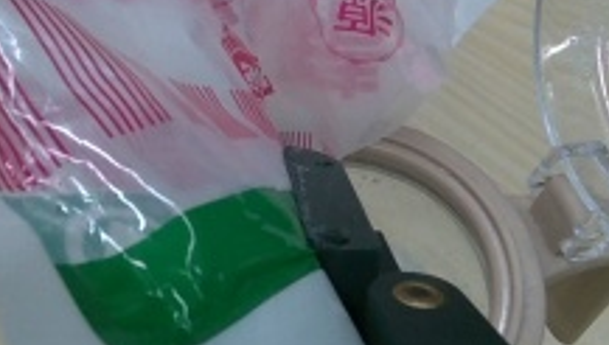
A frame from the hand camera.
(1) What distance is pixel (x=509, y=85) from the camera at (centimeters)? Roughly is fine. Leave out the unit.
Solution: 28
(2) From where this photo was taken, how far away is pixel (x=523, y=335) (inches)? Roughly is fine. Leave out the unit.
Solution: 4
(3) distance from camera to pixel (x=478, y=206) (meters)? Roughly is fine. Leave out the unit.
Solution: 0.12
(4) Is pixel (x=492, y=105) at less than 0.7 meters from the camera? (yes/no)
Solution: yes
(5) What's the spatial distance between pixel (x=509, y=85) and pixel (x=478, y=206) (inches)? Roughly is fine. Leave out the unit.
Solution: 7
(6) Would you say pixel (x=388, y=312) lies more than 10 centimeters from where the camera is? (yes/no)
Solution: no
